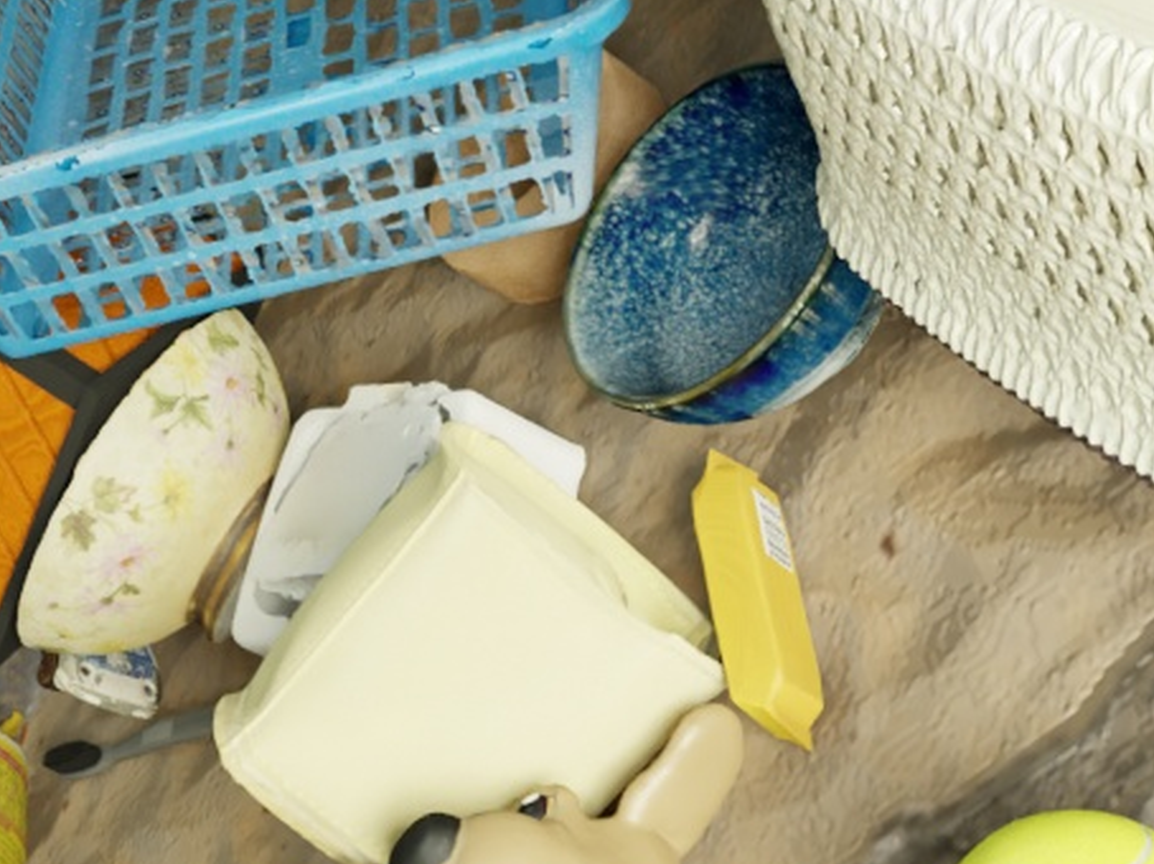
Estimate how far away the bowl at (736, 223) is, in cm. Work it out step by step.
Endpoints: (683, 97), (802, 398)
True size: about 9.7 cm
Size in the image = sqrt((802 - 683)^2 + (398 - 97)^2) = 324 px
Focal length: about 2330 px
Distance = focal length * true size / size in the image = 2330 * 9.7 / 324 = 69.8 cm
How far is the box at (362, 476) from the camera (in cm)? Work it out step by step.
Endpoints: (215, 633), (581, 447)
True size: about 13.8 cm
Size in the image = sqrt((581 - 215)^2 + (633 - 447)^2) = 411 px
Distance = focal length * true size / size in the image = 2330 * 13.8 / 411 = 78.2 cm
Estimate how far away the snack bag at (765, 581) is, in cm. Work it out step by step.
Endpoints: (721, 452), (786, 741)
True size: about 8.6 cm
Size in the image = sqrt((786 - 721)^2 + (741 - 452)^2) = 296 px
Distance = focal length * true size / size in the image = 2330 * 8.6 / 296 = 67.7 cm
